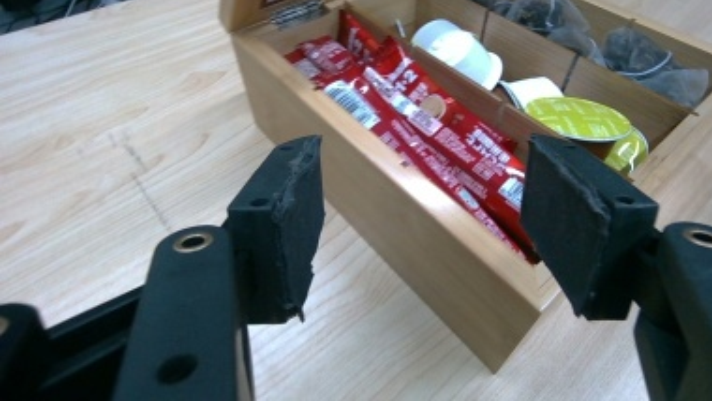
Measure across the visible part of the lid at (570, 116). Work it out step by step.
Physical span ~ 5.1 cm
Endpoints: (526, 108), (629, 129)
Span in pixels = sqrt((629 - 526)**2 + (129 - 108)**2) = 105 px
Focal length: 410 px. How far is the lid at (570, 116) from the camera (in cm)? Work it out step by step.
Depth = focal length * physical span / span in pixels = 410 * 5.1 / 105 = 19.9 cm
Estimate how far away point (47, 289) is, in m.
0.21
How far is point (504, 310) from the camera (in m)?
0.15
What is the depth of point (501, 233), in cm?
19.1
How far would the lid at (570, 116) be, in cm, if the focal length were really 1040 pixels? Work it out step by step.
Depth = focal length * physical span / span in pixels = 1040 * 5.1 / 105 = 50.5 cm
